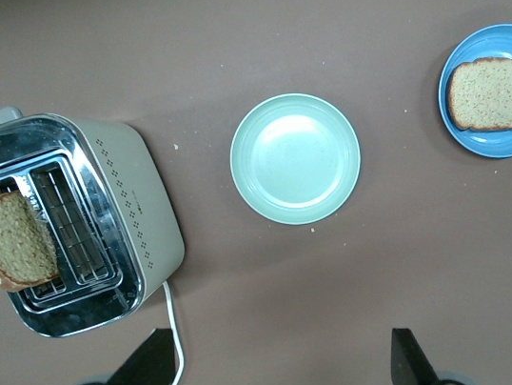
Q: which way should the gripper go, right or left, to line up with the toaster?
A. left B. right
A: A.
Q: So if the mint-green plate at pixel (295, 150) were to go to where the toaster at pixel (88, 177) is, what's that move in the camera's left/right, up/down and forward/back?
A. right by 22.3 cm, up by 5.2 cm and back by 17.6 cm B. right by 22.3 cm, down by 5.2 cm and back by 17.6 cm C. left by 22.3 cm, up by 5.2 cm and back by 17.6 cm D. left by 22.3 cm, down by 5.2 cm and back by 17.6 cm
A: D.
